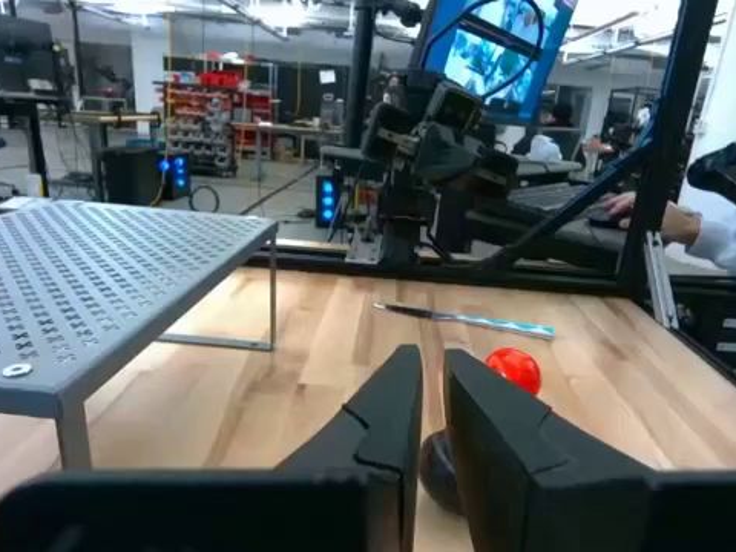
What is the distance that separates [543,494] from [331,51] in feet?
13.493

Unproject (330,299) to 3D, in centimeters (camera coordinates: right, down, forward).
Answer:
(-3.9, 2.5, 52.7)

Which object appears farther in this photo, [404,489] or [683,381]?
[683,381]

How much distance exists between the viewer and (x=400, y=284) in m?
0.575

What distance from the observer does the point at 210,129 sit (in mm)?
3763

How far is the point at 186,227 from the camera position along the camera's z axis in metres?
0.377

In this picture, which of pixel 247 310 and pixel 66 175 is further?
pixel 66 175

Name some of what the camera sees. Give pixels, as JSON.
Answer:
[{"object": "red ball", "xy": [514, 368]}]

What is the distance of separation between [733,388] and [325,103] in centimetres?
362.9

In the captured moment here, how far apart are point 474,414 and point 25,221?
38.9cm

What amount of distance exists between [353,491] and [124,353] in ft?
0.713

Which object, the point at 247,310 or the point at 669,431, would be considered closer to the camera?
the point at 669,431

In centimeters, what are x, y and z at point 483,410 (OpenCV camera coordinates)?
(1.8, 2.1, 7.6)

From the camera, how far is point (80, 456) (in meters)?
0.202

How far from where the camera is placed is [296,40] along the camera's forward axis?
3.760m

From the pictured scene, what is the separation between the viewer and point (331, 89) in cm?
375.9

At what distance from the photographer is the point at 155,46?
12.223ft

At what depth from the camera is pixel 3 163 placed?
3.502 meters
